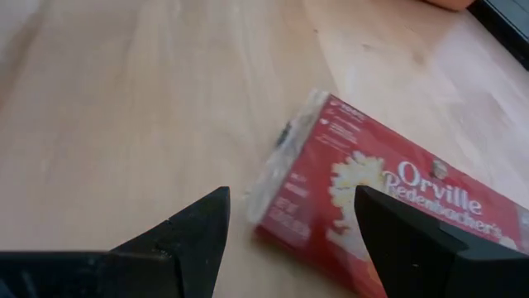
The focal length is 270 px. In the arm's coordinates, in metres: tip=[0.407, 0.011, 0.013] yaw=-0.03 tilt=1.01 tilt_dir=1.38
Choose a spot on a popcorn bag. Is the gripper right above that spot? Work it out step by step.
Popcorn bag: at (339, 152)
Where the gripper would land: (286, 203)
Error right in the picture: about 0.029 m
Error up in the picture: about 0.031 m
Picture right, in the arm's axes = (cos(yaw), sin(yaw)) = (cos(-0.03), sin(-0.03)) = (1.000, -0.030)
Picture up, in the arm's axes = (-sin(yaw), cos(yaw)) = (0.030, 1.000)
Move = error right * picture right + error up * picture up = 0.029 * (1.000, -0.030) + 0.031 * (0.030, 1.000) = (0.030, 0.030) m
Target = tip + move = (0.407, 0.011) + (0.030, 0.030) = (0.437, 0.041) m
Length of the move = sqrt(0.030^2 + 0.030^2) = 0.042 m
Lined up (within 0.02 m)? 0.042 >= 0.02, so no
